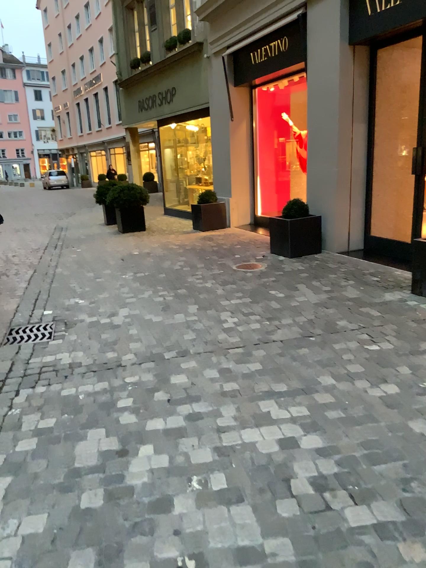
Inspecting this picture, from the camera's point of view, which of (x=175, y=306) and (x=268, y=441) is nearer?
(x=268, y=441)

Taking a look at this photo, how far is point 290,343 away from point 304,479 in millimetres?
1482

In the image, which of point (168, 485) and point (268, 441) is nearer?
point (168, 485)

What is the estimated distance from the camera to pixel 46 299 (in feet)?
16.0

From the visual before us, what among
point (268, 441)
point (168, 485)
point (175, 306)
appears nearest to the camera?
point (168, 485)

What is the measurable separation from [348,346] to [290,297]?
3.97 feet

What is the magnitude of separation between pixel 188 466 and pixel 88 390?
3.36 feet

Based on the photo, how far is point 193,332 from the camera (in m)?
3.66

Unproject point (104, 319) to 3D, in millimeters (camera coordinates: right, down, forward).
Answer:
(-944, 366, 4125)

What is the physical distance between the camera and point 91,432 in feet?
7.76

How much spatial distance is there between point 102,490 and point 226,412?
0.78 meters

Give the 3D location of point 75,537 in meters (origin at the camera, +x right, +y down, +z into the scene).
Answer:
(-0.49, 0.93, 1.69)

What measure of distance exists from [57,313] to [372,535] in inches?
137

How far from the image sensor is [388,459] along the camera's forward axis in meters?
2.01

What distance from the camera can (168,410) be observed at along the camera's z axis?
8.31 feet

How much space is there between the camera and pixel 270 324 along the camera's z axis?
3.76m

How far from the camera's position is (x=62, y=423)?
247 centimetres

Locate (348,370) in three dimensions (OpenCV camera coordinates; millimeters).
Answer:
(830, 565, 2867)

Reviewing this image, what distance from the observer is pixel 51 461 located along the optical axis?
2.14m

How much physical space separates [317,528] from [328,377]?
1.22 metres

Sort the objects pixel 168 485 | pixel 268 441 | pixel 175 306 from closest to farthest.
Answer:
pixel 168 485 < pixel 268 441 < pixel 175 306

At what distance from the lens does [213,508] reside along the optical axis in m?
1.78
